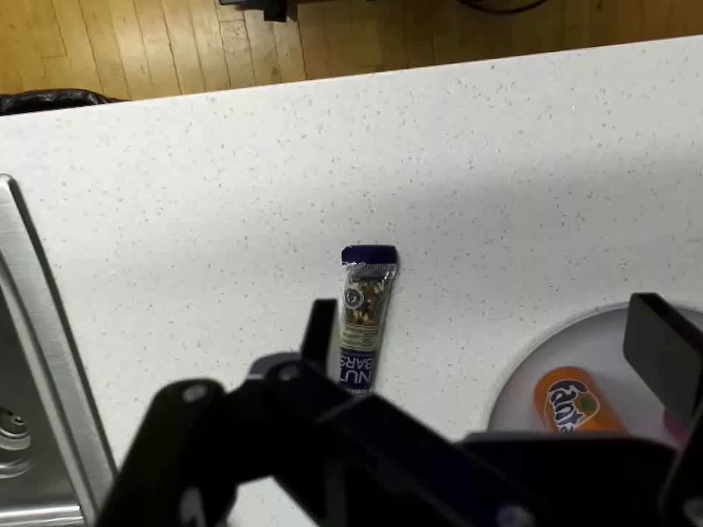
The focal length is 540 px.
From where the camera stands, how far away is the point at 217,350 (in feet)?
1.567

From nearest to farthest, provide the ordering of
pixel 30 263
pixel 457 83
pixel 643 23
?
pixel 457 83, pixel 30 263, pixel 643 23

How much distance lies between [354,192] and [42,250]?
0.262 meters

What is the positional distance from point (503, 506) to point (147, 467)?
0.189 ft

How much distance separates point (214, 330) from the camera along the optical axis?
18.56 inches

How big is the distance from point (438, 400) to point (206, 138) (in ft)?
0.980

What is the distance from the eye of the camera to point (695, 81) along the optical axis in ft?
1.284

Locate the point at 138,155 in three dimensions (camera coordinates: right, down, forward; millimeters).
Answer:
(-165, -84, 428)

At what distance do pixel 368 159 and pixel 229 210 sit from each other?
119 millimetres

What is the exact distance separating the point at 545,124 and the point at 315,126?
0.176 m

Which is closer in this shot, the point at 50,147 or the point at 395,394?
the point at 50,147

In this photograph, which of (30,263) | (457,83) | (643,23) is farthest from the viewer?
(643,23)

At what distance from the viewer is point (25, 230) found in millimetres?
446

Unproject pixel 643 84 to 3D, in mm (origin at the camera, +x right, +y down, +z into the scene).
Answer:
(220, -135, 394)

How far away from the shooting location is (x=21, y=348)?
0.492 metres

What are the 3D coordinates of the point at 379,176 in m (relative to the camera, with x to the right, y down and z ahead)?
(0.023, -0.069, 0.424)

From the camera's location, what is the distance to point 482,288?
0.449m

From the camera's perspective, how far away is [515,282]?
445mm

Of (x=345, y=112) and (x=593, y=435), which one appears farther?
(x=345, y=112)

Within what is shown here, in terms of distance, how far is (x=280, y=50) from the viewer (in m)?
1.318

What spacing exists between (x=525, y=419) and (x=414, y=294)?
161 millimetres

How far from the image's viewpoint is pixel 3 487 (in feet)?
2.203

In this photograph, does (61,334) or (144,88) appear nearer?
(61,334)
